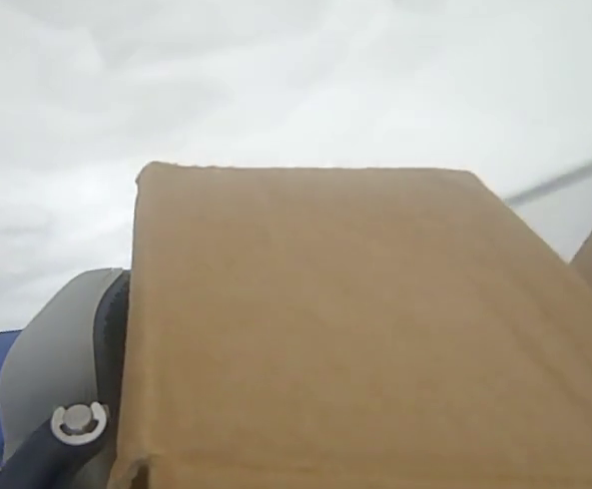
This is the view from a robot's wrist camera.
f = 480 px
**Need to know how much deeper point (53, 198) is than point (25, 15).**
0.11 meters

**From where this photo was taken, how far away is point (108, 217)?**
0.30 meters

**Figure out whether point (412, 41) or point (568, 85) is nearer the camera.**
Point (412, 41)

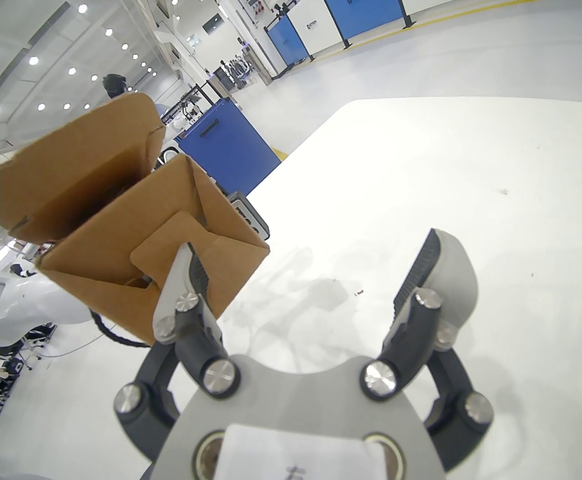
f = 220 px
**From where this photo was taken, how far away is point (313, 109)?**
2.85 meters

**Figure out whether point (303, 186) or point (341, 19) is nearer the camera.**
Point (303, 186)

